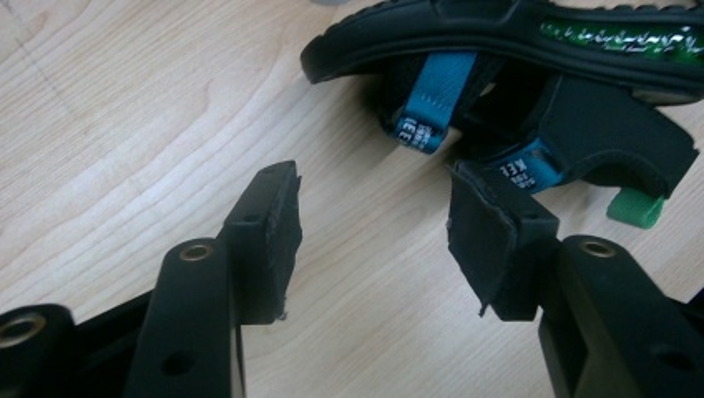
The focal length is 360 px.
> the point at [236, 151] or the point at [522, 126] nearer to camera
the point at [522, 126]
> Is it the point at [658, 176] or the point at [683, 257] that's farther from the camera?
the point at [683, 257]
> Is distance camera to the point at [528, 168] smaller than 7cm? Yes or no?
no
